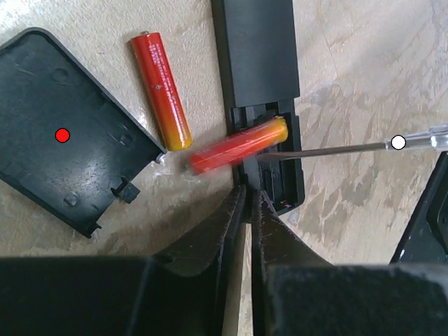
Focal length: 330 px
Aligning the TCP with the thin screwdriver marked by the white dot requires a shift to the right.
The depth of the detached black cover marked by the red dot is 10.2 centimetres.
